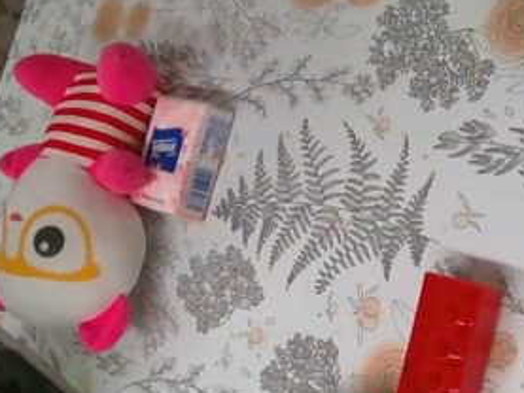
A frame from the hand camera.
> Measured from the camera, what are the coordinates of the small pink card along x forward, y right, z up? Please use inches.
(18.3, -2.4, 1.3)
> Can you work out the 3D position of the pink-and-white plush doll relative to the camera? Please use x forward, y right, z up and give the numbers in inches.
(18.3, -5.3, -0.5)
